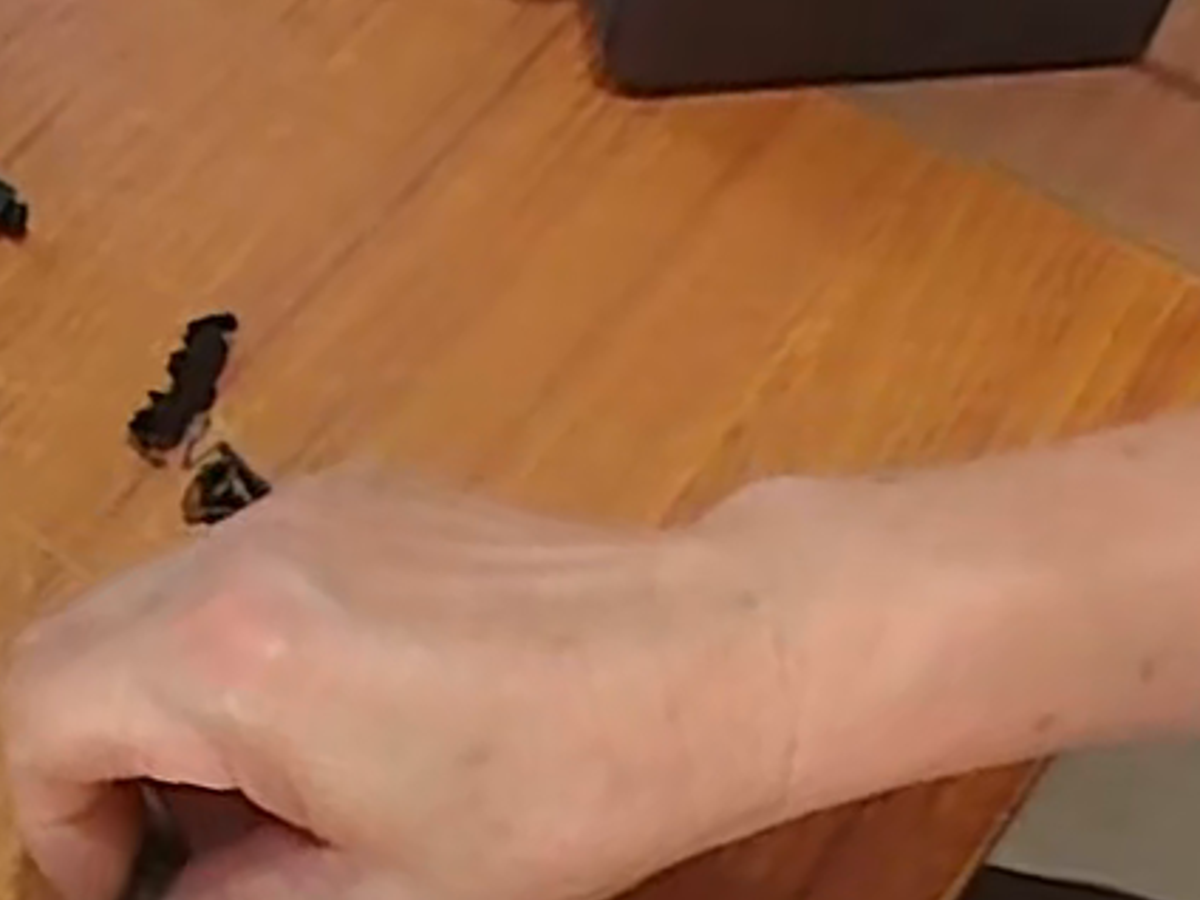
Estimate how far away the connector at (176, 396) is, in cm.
39.4
